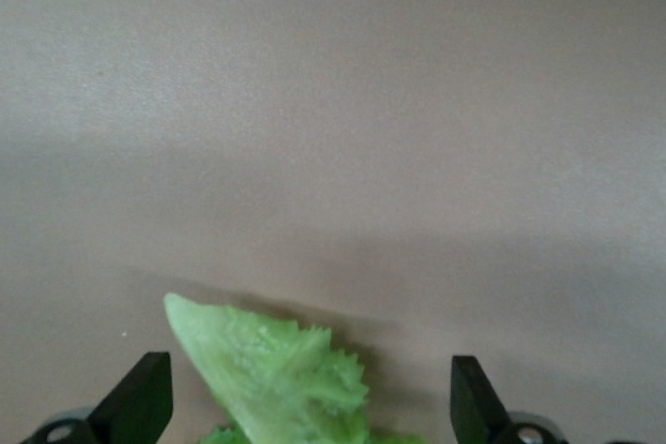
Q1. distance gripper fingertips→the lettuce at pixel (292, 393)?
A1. 1.3 cm

